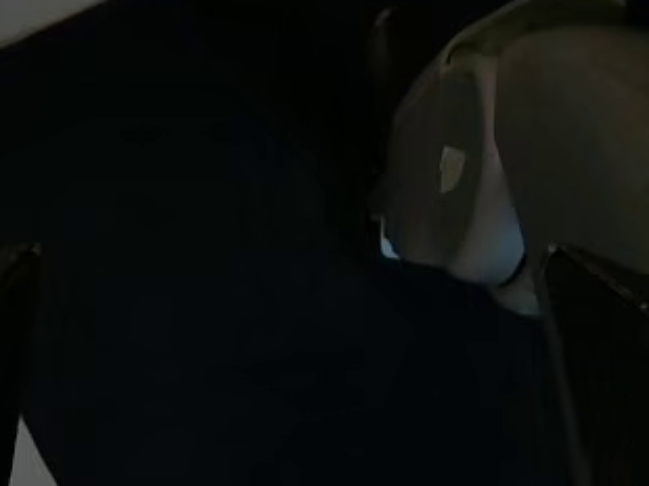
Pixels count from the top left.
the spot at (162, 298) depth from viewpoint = 64.4 centimetres
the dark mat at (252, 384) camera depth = 67.6 centimetres
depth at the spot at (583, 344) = 10.7 centimetres
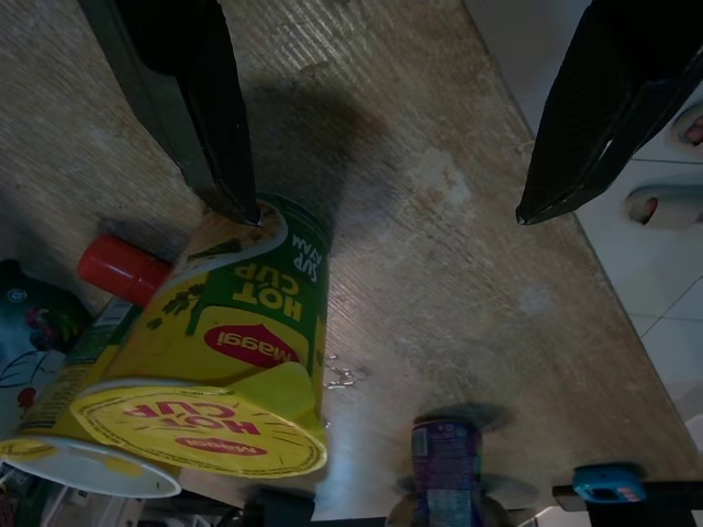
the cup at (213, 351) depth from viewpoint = 14.3 centimetres
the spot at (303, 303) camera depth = 17.8 centimetres
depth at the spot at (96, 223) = 23.9 centimetres
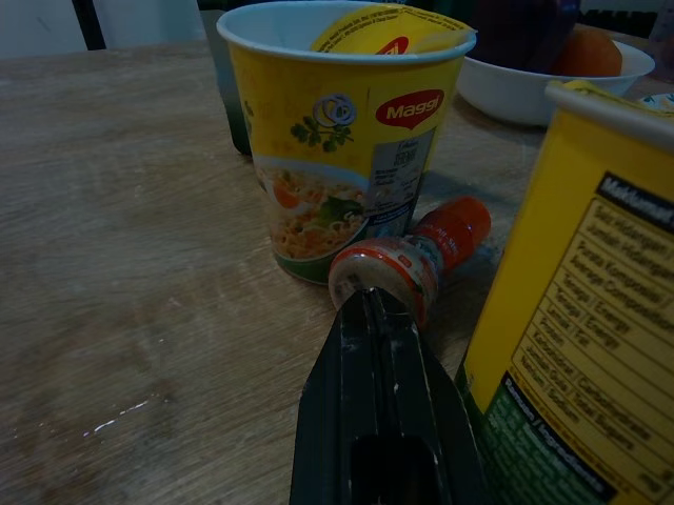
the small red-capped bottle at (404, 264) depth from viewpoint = 15.7 centimetres
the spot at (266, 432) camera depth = 14.9 centimetres
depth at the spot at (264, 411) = 15.4 centimetres
